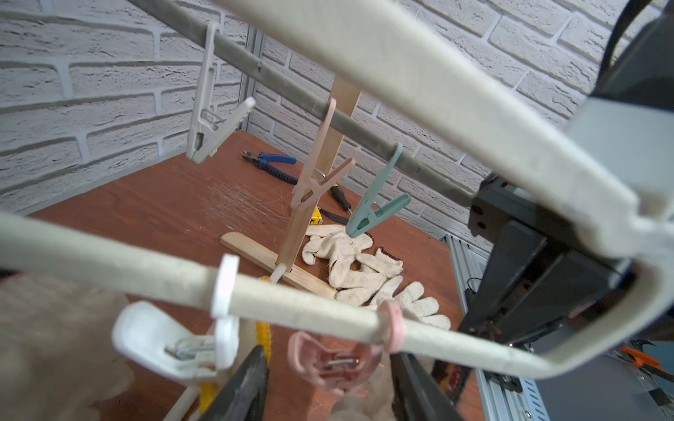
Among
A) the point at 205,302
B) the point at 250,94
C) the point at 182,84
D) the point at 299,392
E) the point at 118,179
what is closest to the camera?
the point at 205,302

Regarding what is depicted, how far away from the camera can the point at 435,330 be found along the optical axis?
87mm

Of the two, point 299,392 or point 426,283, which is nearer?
point 299,392

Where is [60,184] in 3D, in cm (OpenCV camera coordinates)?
(-41.0, -4.8, 35.6)

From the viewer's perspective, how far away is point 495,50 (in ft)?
1.649

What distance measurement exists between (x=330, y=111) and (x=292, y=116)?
0.605 metres

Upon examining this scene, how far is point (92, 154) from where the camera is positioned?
1.260ft

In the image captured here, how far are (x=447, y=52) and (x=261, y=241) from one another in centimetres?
41.5

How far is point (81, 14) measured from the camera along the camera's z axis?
1.009 ft

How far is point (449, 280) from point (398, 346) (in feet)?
1.849

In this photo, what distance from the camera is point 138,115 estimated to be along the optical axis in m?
0.431

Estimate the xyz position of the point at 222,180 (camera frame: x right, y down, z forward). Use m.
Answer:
(-0.234, -0.073, 0.506)

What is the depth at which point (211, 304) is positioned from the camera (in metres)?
0.067

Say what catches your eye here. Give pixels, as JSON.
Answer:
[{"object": "grey hanger", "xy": [278, 82]}]

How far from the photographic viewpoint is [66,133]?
341 mm

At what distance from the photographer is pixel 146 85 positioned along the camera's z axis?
0.425 metres

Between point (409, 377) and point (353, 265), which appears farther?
point (353, 265)

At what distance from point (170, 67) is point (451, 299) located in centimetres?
72.8
